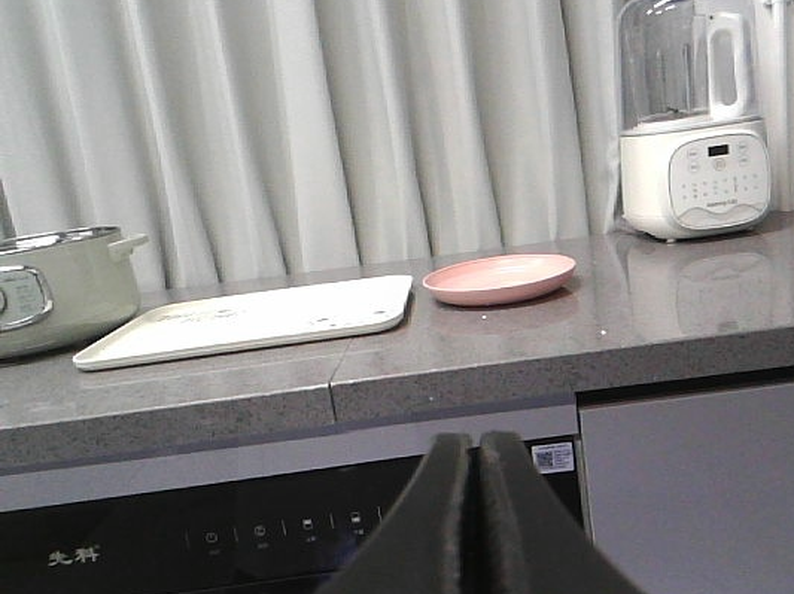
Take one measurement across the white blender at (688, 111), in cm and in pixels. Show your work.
Real span ≈ 21.8 cm
Edges: (622, 118), (757, 104)
Span in pixels = √((757 - 622)² + (118 - 104)²) = 136 px
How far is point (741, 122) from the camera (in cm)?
108.7
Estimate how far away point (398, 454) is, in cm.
72.1
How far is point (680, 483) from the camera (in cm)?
73.1
